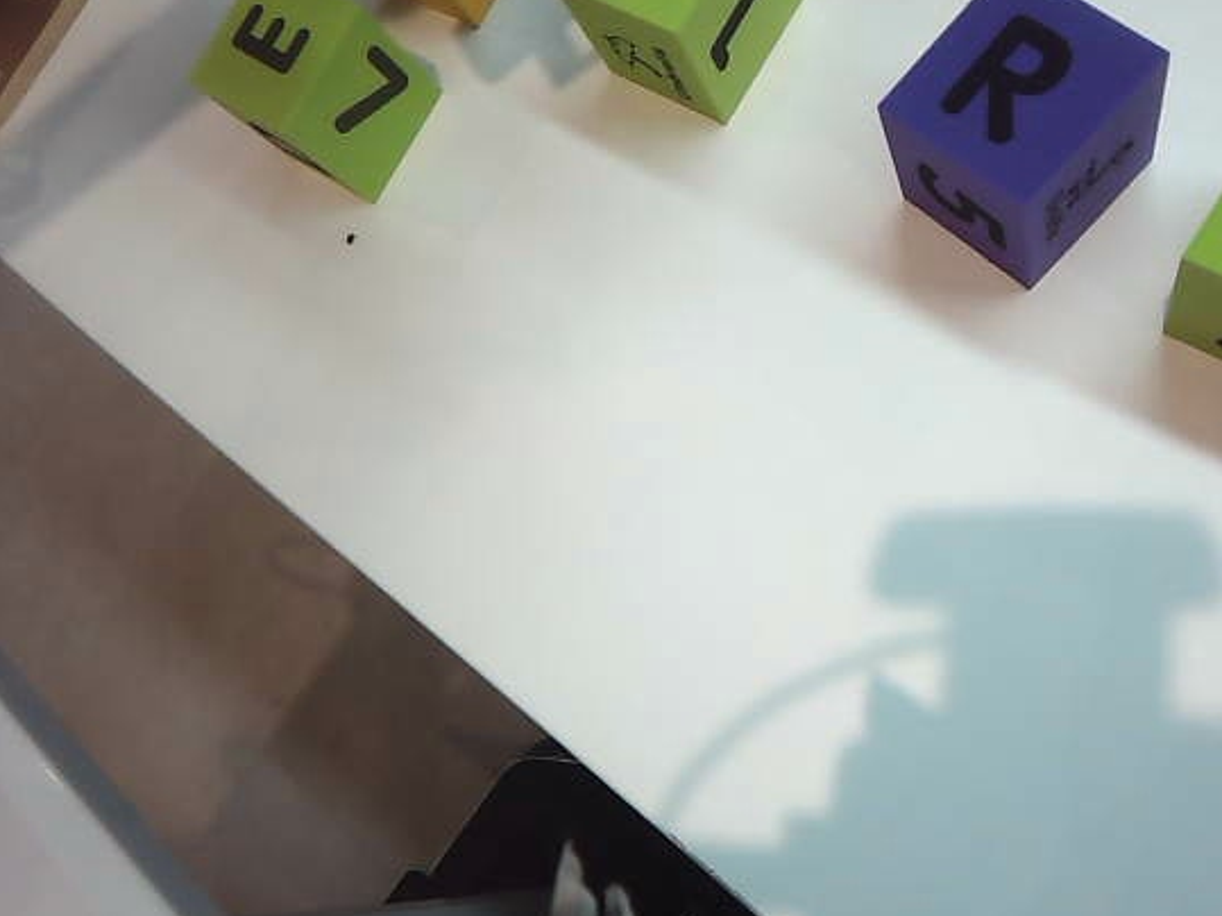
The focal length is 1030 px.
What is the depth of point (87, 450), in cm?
160.8
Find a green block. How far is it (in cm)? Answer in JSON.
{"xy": [692, 44], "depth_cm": 30.5}
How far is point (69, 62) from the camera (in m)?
0.46
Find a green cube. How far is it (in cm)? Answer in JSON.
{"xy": [300, 64], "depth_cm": 34.1}
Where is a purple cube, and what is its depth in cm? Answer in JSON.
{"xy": [1021, 123], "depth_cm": 25.8}
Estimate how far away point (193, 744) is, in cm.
145.1
